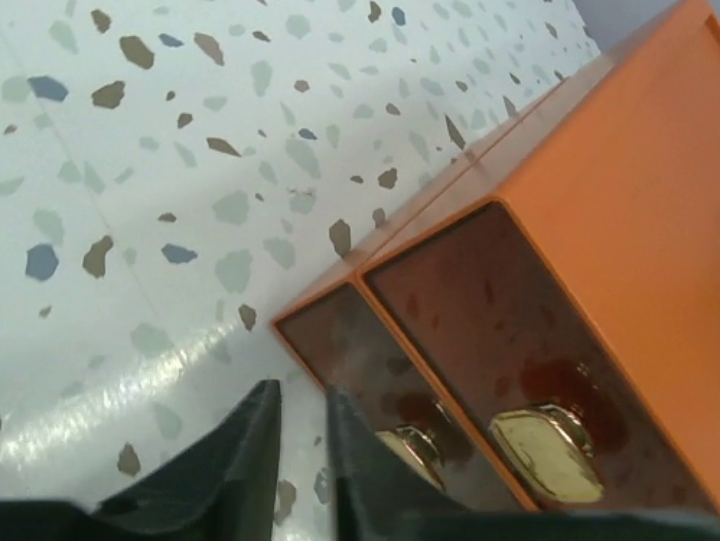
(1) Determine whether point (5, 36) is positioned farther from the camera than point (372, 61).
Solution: no
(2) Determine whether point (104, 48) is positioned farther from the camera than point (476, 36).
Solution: no
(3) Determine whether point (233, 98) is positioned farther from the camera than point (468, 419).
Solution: yes
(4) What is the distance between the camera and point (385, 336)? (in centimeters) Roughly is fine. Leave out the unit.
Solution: 22
